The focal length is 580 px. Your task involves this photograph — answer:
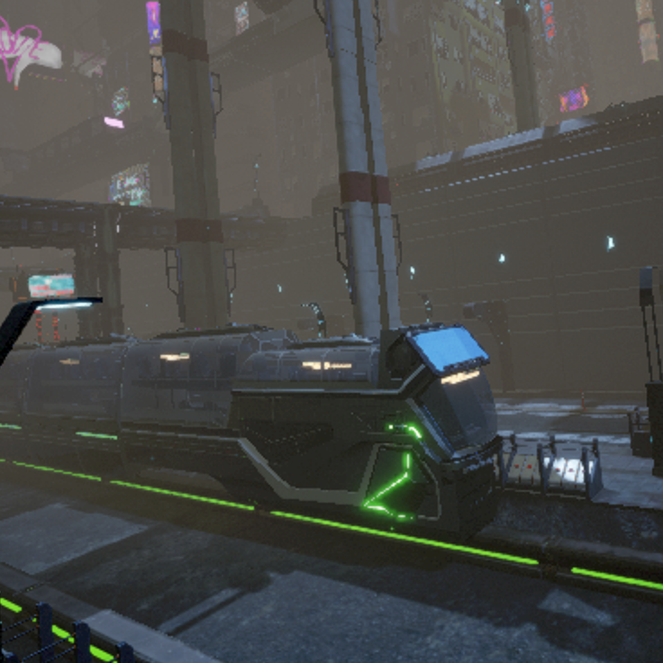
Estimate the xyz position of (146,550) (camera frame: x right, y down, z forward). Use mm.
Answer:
(-5123, 6203, 18726)

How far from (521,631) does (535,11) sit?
214 feet

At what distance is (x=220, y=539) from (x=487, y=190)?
2186 cm

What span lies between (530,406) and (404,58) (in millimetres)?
34171

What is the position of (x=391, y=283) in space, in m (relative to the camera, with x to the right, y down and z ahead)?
(2.39, -1.88, 21.58)

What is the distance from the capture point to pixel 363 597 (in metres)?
13.6

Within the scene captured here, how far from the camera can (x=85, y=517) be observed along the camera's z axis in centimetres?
2288

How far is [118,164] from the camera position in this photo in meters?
65.4

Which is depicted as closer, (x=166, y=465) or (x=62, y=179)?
(x=166, y=465)

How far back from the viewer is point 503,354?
99.8 feet

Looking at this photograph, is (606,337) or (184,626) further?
(606,337)

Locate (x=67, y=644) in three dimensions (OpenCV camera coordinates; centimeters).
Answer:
(-515, 621, 1356)

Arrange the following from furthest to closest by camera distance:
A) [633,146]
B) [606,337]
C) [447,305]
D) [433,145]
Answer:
1. [433,145]
2. [447,305]
3. [606,337]
4. [633,146]

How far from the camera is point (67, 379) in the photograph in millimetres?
27162

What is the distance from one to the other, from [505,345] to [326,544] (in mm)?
17401

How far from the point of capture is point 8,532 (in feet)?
74.0

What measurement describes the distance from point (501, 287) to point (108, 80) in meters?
70.9

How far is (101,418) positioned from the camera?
78.7ft

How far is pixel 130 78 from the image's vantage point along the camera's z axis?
256ft

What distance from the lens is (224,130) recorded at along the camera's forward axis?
6450cm

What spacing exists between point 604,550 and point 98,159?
6304 cm

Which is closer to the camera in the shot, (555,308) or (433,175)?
(555,308)

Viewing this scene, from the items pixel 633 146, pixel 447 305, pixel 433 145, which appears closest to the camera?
pixel 633 146
